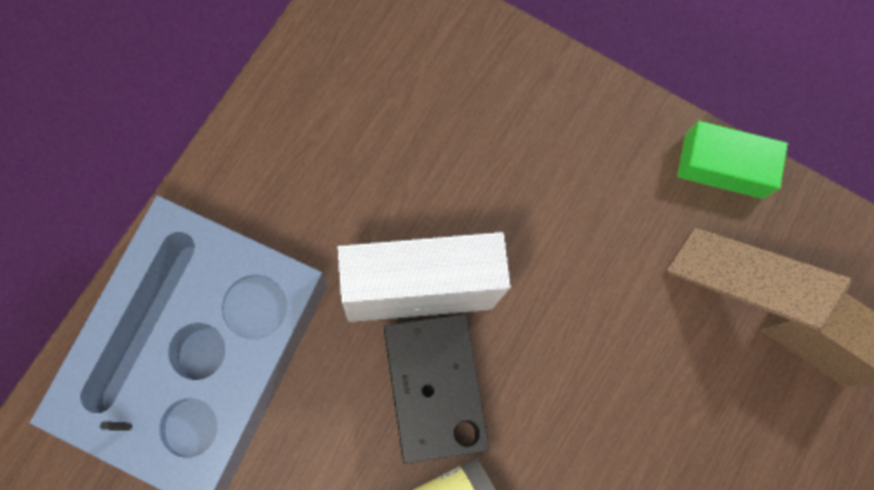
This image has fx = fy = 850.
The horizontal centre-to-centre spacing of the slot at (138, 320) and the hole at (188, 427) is 96 mm.
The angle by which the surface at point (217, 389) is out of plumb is 90°.
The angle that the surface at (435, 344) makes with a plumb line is 90°.
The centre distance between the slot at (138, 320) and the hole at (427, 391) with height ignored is 243 mm.
